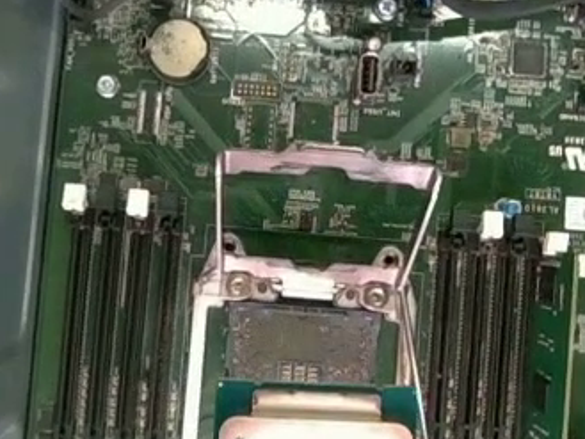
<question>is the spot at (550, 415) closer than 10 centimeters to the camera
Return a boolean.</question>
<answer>false</answer>
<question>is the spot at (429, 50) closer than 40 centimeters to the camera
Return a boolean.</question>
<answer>true</answer>
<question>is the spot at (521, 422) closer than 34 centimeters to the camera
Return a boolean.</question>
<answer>true</answer>
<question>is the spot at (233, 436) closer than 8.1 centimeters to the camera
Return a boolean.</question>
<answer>false</answer>
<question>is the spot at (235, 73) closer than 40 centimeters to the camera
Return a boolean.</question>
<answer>true</answer>
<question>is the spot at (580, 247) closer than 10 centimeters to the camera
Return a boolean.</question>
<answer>false</answer>
